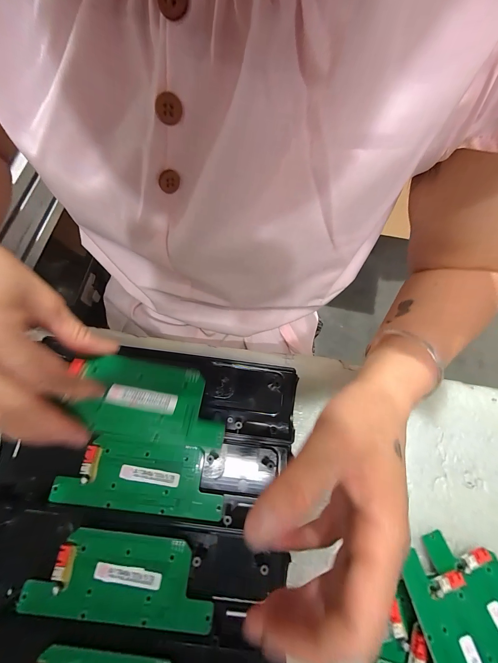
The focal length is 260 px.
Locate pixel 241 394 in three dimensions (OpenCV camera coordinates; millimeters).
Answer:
(-7, 61, 259)

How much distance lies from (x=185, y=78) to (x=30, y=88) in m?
0.080

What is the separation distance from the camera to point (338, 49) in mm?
99

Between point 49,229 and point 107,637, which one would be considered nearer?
point 107,637

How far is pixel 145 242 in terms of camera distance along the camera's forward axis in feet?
0.554

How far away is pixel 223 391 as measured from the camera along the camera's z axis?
0.256 metres

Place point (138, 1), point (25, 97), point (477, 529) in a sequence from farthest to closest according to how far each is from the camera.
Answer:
point (477, 529)
point (25, 97)
point (138, 1)

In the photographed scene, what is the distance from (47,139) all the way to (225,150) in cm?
9.1

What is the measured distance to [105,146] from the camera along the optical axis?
0.435ft

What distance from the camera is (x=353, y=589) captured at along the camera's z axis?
4.40 inches

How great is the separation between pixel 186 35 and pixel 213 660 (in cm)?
35.5

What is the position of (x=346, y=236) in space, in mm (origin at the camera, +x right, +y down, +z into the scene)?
(60, -58, 163)

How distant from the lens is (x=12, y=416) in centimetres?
15.1

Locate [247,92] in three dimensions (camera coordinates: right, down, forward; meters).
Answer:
(0.000, -0.099, 0.109)

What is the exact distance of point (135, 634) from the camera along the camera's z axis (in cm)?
19.1

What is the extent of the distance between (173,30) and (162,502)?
283mm

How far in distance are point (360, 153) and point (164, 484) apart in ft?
0.858

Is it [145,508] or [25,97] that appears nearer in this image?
[25,97]

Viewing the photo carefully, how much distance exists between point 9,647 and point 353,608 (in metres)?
0.248

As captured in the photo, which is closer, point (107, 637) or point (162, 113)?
point (162, 113)

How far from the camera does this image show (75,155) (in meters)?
0.136

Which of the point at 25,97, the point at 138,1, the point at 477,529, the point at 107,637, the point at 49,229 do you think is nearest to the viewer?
the point at 138,1

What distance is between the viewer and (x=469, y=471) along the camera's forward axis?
24.4cm
